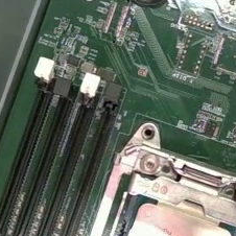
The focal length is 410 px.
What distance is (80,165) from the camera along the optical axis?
0.620 ft

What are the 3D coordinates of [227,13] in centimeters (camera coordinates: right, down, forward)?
(5.0, -4.8, 18.4)

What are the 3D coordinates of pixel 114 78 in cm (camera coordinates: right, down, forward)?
(-0.1, -1.8, 18.9)

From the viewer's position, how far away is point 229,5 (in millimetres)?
184

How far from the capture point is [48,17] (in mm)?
192

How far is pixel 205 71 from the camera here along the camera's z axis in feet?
0.607

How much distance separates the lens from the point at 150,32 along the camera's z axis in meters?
0.187

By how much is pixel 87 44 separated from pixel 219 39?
0.061m

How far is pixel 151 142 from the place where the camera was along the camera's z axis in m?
0.186

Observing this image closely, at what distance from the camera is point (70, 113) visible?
0.187 m

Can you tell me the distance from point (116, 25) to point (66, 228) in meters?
0.094

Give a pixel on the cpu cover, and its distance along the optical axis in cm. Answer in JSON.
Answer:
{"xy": [181, 179], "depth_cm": 18.1}

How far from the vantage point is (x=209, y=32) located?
0.185 meters

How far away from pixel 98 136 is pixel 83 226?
1.62 inches

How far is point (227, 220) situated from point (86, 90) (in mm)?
83
